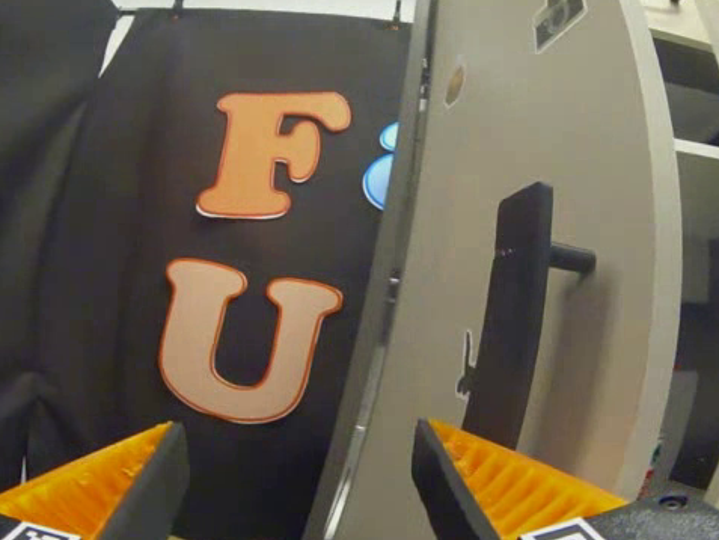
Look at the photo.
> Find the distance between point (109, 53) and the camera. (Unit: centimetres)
89.6 centimetres
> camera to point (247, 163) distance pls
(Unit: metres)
0.830 metres
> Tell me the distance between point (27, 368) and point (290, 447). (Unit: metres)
0.498 metres
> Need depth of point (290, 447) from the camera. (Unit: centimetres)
78.8 centimetres
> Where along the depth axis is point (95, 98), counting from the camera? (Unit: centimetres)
84.8 centimetres
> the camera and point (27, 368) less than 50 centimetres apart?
nope
